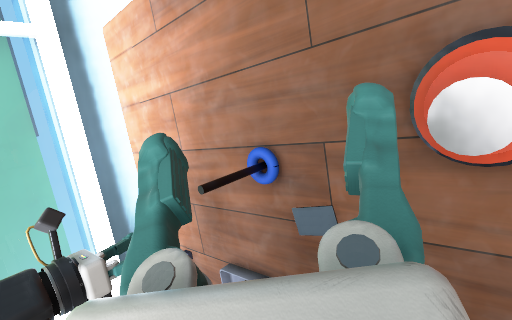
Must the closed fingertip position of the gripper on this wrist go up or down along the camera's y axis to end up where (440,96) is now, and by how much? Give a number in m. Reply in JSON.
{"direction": "up", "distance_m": 0.024}

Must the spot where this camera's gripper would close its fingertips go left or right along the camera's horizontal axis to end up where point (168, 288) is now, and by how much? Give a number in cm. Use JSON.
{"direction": "left", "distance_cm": 2.3}

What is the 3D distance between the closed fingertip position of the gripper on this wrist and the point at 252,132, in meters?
0.323

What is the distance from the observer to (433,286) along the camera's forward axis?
0.135 feet

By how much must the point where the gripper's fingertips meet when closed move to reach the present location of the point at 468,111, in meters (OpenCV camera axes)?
(0.118, -0.014, 0.034)

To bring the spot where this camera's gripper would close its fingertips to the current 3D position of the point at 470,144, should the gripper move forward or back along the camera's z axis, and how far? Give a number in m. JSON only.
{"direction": "forward", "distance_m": 0.037}

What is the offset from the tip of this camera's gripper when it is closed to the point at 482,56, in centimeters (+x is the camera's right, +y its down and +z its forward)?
(16.2, -6.1, 7.9)

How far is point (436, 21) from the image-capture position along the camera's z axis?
258 millimetres

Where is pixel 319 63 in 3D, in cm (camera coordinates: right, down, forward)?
(7.8, -11.9, 34.3)

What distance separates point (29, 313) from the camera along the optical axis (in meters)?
0.296

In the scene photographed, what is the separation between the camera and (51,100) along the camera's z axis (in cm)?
103.3

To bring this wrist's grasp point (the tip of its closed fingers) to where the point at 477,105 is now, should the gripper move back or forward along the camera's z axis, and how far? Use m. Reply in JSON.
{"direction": "forward", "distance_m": 0.031}

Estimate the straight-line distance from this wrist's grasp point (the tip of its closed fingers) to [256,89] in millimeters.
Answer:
310

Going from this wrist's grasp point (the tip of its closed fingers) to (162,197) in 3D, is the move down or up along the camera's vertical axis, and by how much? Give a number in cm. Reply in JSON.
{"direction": "down", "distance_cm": 2.6}

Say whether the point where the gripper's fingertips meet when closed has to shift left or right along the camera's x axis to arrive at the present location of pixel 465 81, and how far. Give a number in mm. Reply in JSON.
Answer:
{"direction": "right", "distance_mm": 114}

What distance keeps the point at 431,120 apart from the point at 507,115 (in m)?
0.034

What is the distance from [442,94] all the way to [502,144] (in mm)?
40

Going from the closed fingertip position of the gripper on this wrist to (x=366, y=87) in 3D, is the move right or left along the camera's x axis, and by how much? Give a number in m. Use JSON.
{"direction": "right", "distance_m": 0.038}

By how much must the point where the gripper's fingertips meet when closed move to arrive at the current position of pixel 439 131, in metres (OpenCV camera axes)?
(0.109, -0.004, 0.046)

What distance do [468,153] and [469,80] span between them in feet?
0.135
